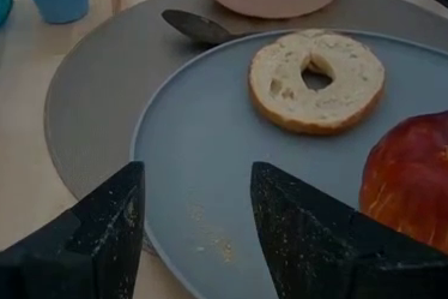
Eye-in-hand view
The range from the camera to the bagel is 10.4 in.
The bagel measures 3.7 in across.
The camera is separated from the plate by 10.7 in.
